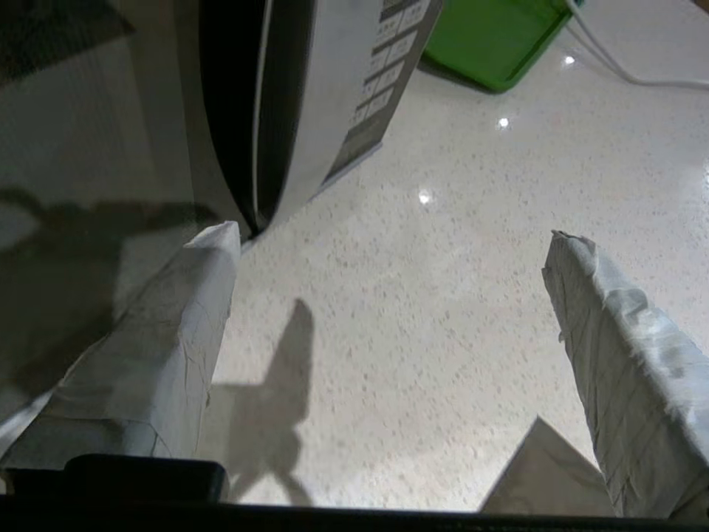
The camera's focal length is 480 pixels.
Q: distance between the spot at (x=269, y=347) and the spot at (x=374, y=435) (centimetres)? Just the number. 8.3
Measure how far the spot at (x=374, y=218) and the spot at (x=326, y=118) are from each other. Report lengths in centimetres. Just the number. 18.0
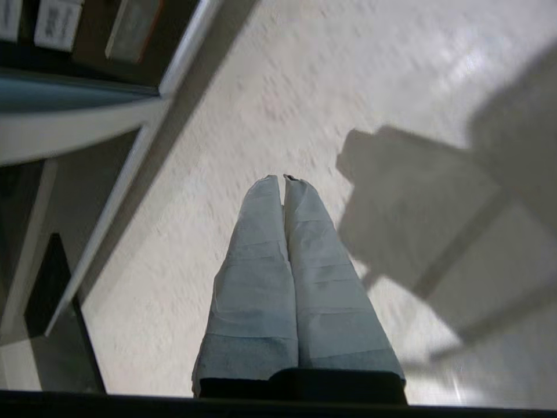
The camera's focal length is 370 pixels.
Q: distance between the spot at (x=252, y=147) and the spot at (x=326, y=133) (centimetres)? Just the number. 4.6
Measure how far the spot at (x=65, y=133) and the spot at (x=223, y=119) are from each other. Report lengths in centimetres. Just the number. 8.1
